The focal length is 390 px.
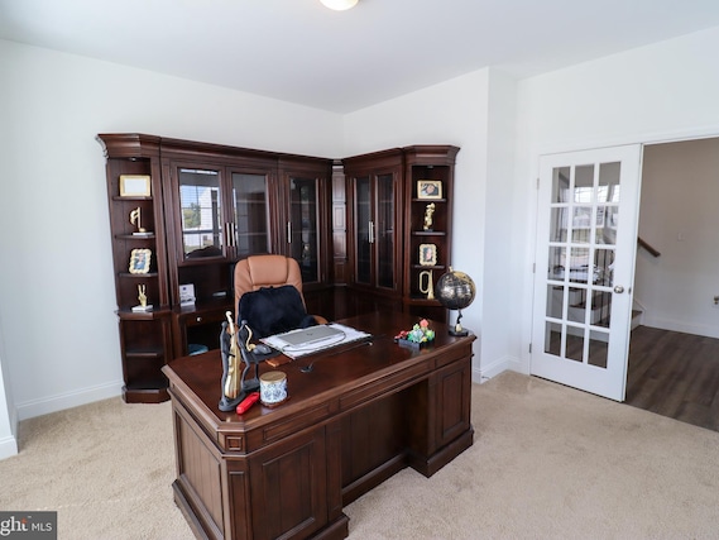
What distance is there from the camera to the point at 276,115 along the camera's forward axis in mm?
4040

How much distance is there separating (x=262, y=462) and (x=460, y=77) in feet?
10.8

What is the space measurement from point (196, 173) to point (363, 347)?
2.17m

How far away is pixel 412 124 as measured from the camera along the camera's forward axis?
3813mm

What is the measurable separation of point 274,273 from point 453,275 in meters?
1.46

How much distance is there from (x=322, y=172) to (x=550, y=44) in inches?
88.3

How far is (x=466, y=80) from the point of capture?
10.8ft

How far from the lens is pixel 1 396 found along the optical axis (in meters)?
2.43

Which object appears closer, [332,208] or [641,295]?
[332,208]

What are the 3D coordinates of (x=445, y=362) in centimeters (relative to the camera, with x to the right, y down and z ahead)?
(49, 52, 218)

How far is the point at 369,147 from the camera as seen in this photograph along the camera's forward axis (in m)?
4.31

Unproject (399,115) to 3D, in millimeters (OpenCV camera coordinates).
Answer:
(415, -1567, 3932)

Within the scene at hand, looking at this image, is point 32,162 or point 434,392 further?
point 32,162

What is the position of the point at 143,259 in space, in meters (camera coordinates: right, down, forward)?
(-1.71, -0.08, 3.14)

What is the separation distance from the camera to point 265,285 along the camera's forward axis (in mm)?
3050

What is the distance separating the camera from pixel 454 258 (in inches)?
140

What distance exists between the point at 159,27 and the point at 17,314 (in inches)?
88.5

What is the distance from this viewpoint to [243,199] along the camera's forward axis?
3.56 m

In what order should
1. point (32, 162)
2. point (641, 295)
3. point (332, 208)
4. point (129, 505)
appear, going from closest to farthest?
point (129, 505) → point (32, 162) → point (332, 208) → point (641, 295)

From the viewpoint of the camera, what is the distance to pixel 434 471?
2.21m

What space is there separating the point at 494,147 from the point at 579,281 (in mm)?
1356

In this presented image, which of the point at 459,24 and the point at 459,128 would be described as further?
the point at 459,128

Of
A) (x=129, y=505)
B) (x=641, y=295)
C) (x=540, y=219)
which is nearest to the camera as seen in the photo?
(x=129, y=505)
